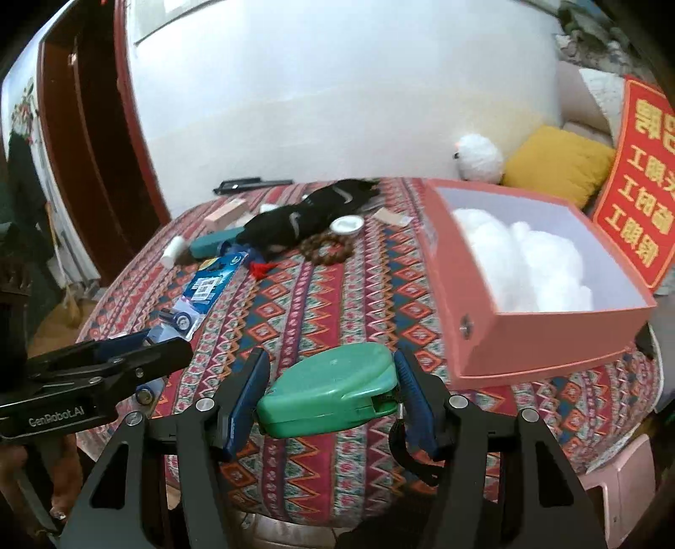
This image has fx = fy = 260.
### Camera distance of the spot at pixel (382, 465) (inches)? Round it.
9 inches

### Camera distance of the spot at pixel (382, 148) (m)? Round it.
0.82 metres

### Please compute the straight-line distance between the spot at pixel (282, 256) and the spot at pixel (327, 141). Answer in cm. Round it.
55 centimetres

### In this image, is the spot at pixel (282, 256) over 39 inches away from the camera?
No

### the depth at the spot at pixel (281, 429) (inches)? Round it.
4 inches

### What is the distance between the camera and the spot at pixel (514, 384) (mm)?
263 millimetres

